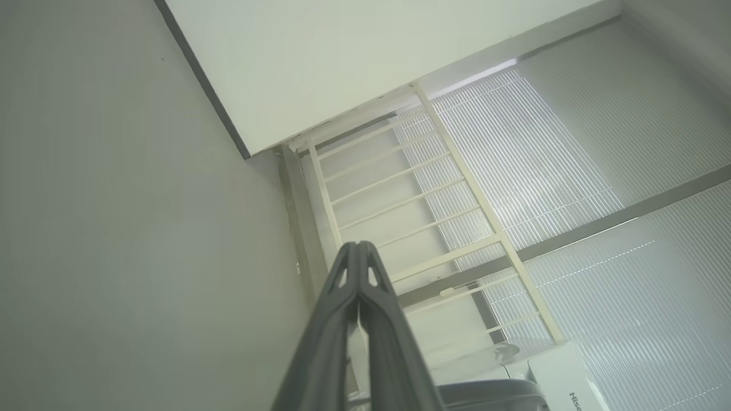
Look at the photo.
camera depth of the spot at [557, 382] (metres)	0.431
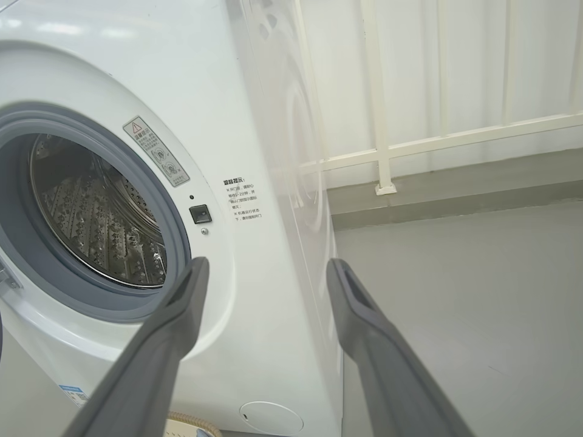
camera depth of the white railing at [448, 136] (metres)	1.041
